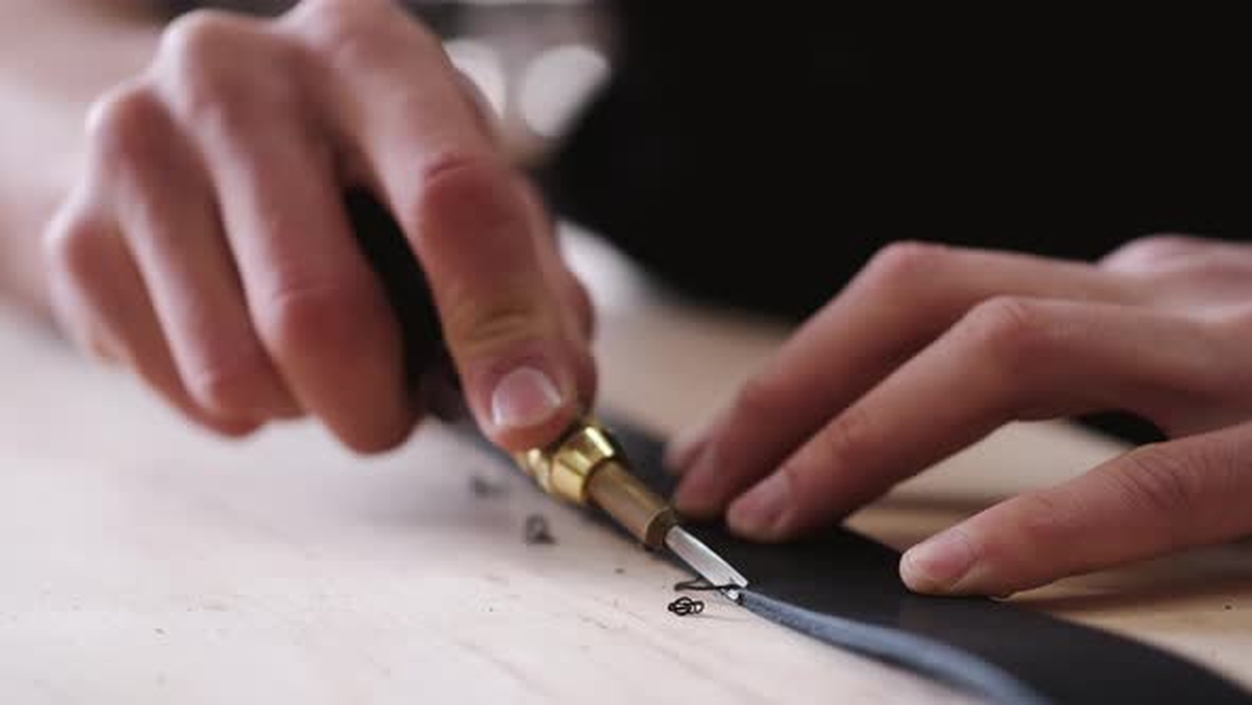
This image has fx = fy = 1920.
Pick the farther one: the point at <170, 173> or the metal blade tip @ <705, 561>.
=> point at <170, 173>
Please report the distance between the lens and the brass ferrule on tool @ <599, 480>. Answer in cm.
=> 30
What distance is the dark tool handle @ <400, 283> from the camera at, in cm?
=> 33
